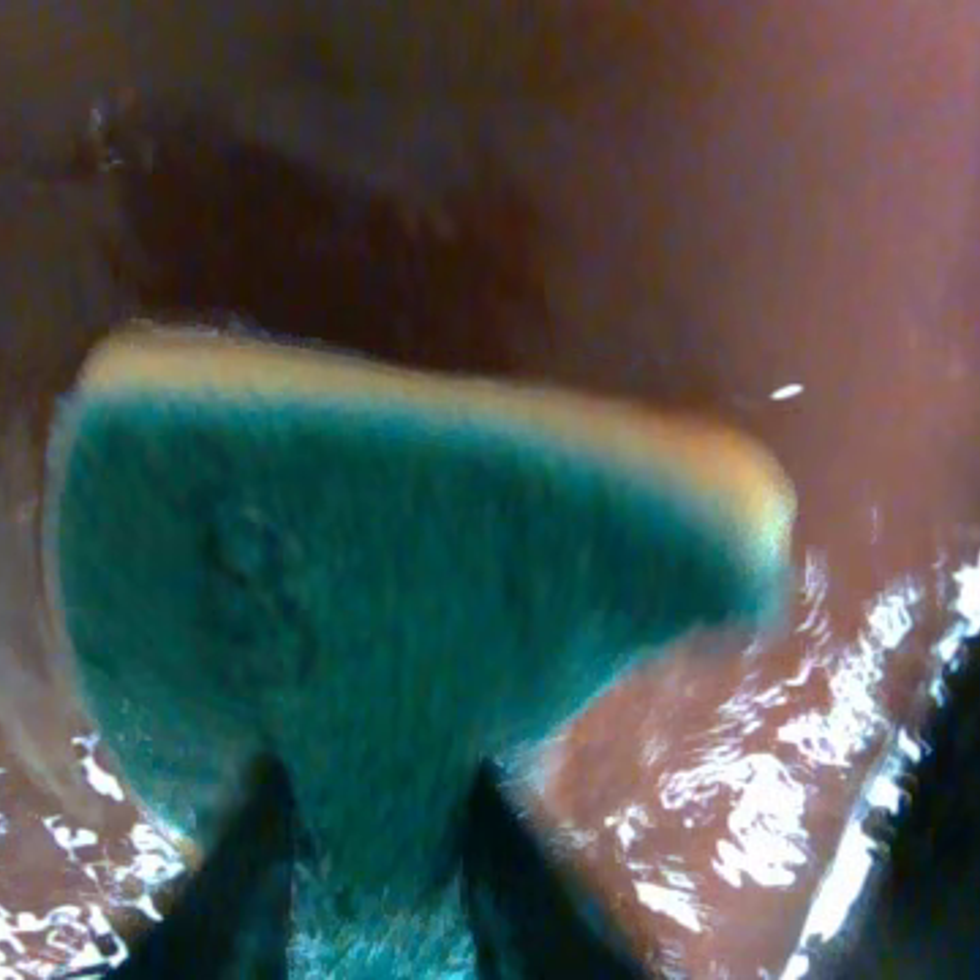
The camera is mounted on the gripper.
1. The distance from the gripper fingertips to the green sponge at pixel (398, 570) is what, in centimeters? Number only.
3.1
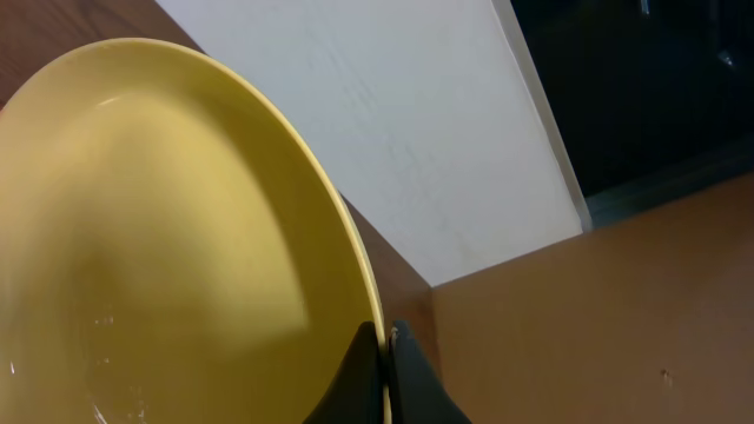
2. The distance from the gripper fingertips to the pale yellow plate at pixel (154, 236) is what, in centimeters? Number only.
8.9
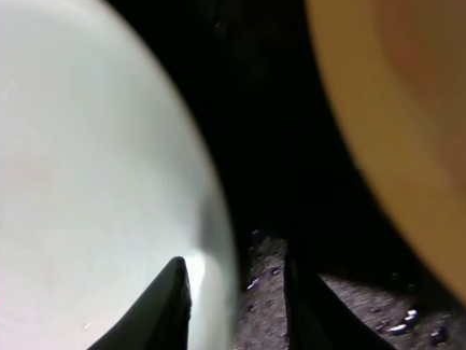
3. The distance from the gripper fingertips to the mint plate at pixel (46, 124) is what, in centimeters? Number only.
7.2
